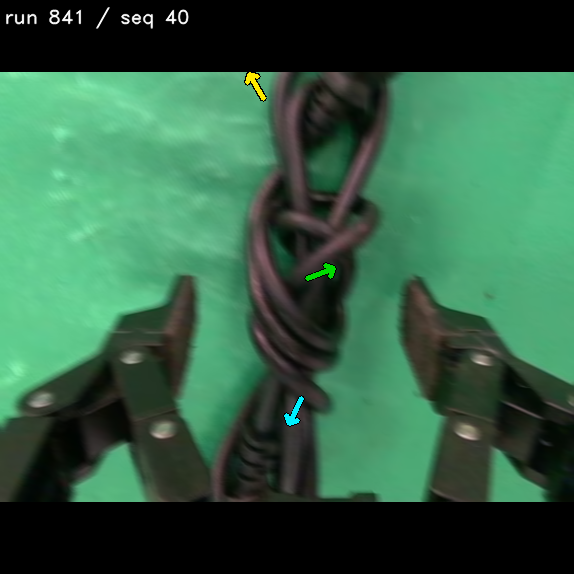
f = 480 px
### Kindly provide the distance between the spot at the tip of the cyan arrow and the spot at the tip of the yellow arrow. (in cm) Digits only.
15.3

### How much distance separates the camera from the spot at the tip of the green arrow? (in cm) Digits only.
19.9

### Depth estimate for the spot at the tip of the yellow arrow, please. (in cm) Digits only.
20.2

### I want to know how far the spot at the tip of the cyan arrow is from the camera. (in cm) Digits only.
21.1

